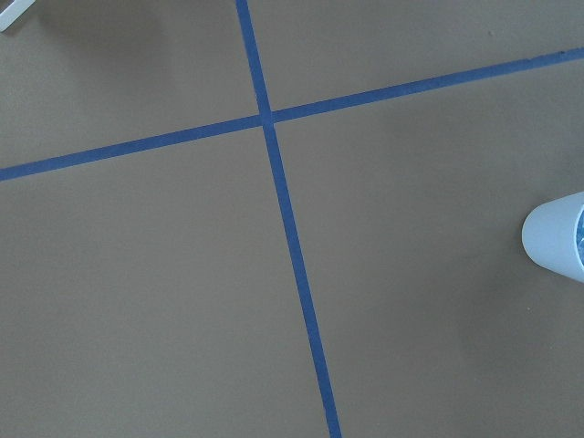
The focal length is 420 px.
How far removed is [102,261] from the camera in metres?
0.357

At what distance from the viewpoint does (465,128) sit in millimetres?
364

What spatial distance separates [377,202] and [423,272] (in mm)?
72

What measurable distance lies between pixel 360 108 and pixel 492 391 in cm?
26.8

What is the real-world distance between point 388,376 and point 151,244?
0.230 m

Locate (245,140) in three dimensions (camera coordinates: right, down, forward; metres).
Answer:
(-0.039, -0.069, 0.360)

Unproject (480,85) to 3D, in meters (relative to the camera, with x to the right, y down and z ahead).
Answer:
(0.162, -0.117, 0.365)

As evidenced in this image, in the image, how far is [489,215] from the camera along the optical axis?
365 millimetres

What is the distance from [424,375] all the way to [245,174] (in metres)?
0.230

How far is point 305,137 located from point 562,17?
0.248 meters

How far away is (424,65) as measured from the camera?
1.193 feet

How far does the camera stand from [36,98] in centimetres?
35.6

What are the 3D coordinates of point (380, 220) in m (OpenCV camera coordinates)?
(0.075, -0.001, 0.363)

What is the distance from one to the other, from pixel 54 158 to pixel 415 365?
0.353 m

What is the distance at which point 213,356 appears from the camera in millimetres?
359

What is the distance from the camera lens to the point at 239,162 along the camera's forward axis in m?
0.360

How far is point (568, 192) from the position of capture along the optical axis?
36.7 centimetres

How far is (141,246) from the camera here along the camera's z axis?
35.8 centimetres
